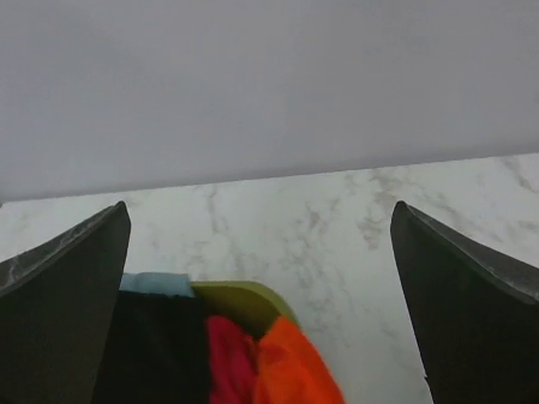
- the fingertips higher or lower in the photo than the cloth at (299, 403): Higher
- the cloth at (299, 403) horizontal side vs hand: Right
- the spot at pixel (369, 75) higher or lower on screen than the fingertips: Higher
